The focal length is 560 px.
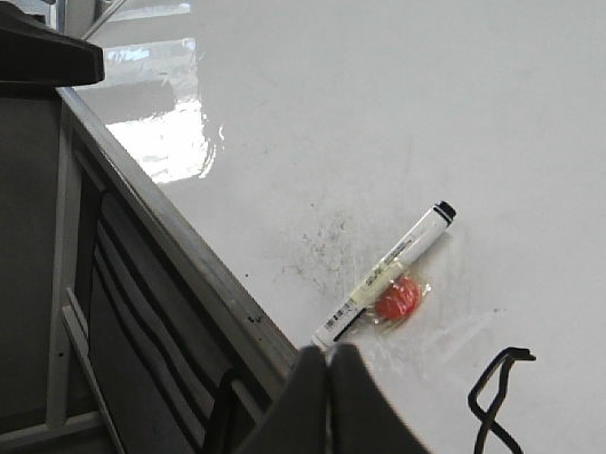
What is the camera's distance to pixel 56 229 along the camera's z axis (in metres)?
1.047

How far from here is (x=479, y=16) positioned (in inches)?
16.92

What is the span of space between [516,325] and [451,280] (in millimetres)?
49

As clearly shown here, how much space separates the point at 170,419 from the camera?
629 millimetres

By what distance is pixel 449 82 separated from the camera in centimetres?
41.5

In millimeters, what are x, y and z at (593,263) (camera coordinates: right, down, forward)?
(155, 19, 292)

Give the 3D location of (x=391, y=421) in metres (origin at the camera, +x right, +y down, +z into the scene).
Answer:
(0.013, 0.029, 0.082)

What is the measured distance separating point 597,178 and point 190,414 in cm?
45.2

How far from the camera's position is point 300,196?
1.457 ft

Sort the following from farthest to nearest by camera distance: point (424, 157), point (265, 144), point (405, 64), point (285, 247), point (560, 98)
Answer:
point (265, 144) → point (405, 64) → point (285, 247) → point (424, 157) → point (560, 98)

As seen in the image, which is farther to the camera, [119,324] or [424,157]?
[119,324]

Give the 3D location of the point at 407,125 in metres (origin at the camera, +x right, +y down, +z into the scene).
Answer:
(0.079, -0.076, 0.418)

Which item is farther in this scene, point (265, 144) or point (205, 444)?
point (205, 444)

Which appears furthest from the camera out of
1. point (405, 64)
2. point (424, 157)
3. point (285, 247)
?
point (405, 64)

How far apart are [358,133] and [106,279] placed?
48.1 cm

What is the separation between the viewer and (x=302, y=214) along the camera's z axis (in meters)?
0.432

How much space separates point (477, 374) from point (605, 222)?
0.355ft

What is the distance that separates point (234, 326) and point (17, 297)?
82.1 centimetres

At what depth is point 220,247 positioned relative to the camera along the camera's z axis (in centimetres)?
46.2

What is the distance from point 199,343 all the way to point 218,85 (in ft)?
0.878

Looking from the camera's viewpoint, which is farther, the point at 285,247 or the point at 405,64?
the point at 405,64

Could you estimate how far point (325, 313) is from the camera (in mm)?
372

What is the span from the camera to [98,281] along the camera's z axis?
32.08 inches
